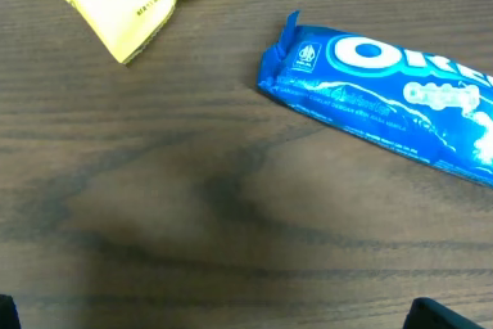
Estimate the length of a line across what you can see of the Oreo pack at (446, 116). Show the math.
Real size ≈ 4.6 cm
Endpoints: (429, 165), (465, 67)
Size in pixels = √((465 - 429)² + (165 - 67)²) = 104 px
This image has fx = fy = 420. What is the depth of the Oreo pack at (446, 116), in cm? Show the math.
Distance = focal length × real size / size in pixels = 420 × 4.6 / 104 = 18.6 cm
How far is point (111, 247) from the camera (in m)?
0.197
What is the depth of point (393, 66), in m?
0.184
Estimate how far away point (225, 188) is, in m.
0.207
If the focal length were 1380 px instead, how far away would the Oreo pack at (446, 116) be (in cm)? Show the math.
Distance = focal length × real size / size in pixels = 1380 × 4.6 / 104 = 61.0 cm
